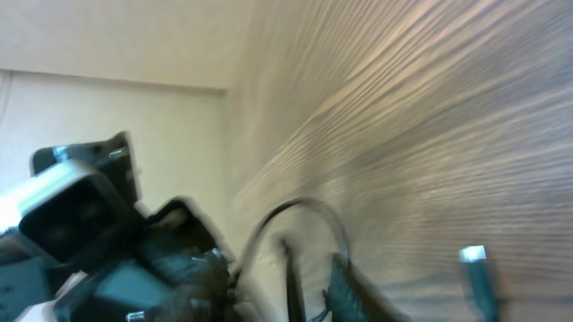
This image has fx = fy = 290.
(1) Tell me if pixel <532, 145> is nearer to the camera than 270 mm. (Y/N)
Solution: Y.
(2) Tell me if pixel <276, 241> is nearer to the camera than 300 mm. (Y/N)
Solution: N.
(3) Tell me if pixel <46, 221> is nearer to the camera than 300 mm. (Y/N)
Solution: Y.
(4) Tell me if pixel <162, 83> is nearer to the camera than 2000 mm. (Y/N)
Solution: Y.
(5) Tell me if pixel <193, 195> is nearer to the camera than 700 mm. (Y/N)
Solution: N.
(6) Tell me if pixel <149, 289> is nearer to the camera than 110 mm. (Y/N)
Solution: N.
